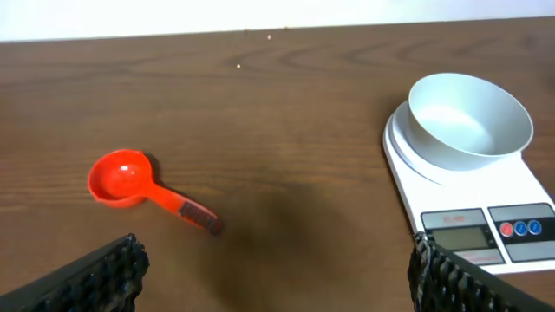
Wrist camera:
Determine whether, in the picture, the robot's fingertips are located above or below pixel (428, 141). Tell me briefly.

In the picture, the robot's fingertips are below pixel (428, 141).

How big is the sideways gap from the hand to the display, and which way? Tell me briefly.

It comes to 7.0 inches to the right.

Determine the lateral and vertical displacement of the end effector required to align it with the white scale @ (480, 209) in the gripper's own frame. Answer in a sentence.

Move the gripper 8.1 inches to the right and 4.1 inches down.

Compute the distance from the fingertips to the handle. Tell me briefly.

8.7 inches.

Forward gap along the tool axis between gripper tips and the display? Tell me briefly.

Roughly 5.5 inches.

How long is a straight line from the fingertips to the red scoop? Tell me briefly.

The gap is 11.3 inches.

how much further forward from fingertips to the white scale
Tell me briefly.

6.4 inches or so.

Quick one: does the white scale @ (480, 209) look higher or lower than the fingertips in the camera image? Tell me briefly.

In the camera image, the white scale @ (480, 209) appears higher than the fingertips.

